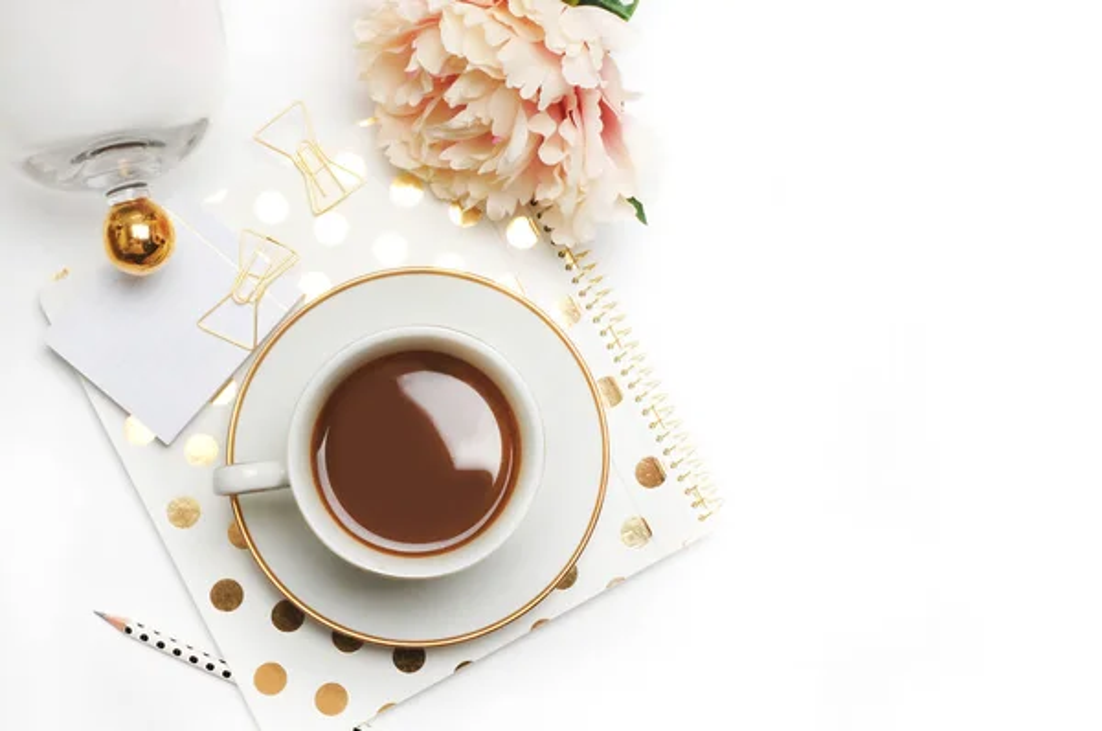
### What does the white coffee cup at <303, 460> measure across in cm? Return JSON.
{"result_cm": 9.2}

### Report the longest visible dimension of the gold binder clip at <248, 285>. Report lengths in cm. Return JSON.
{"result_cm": 4.6}

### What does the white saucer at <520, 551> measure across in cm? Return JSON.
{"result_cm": 14.9}

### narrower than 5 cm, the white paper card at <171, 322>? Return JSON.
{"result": false}

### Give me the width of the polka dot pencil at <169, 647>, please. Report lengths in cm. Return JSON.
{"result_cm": 0.8}

